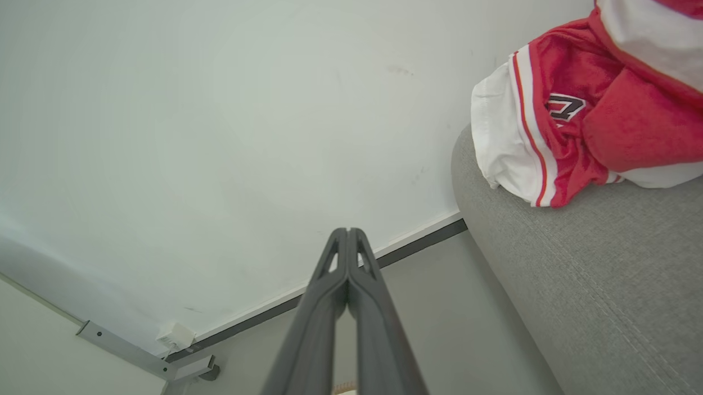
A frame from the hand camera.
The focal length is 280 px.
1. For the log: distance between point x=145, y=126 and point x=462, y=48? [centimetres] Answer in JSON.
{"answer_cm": 64.0}
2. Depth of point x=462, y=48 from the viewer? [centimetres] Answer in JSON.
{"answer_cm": 50.9}
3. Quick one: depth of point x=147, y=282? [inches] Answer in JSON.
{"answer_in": 31.6}
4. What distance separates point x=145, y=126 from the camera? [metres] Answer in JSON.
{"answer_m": 0.576}
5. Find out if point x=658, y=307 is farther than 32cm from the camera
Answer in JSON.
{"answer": false}
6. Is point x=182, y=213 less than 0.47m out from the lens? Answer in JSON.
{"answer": false}
